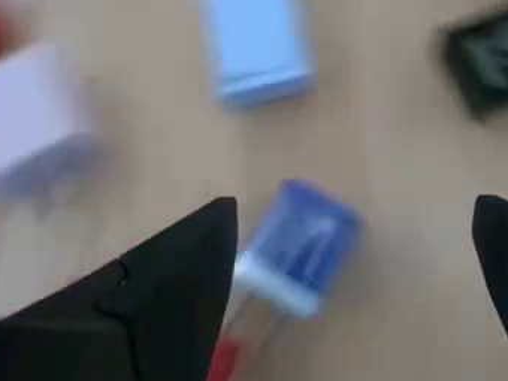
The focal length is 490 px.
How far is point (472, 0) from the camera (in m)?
0.199
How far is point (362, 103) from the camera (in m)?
0.189
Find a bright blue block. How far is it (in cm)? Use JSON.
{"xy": [260, 60], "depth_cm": 18.2}
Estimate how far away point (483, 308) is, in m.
0.162
